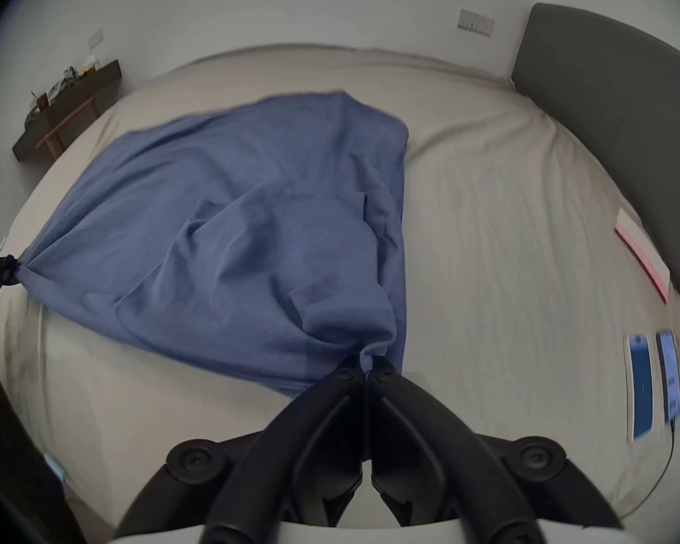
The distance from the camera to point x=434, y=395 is 15.9 cm.
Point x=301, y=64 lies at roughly 59.8 cm from the camera.
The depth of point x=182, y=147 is 29.9 cm.
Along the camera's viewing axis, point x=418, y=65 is 64.1 cm out.
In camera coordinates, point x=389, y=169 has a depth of 26.2 cm.
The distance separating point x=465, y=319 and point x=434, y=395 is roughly 7.1 cm.
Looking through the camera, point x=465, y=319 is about 18.9 cm away.
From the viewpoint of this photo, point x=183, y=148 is 29.7 cm away.
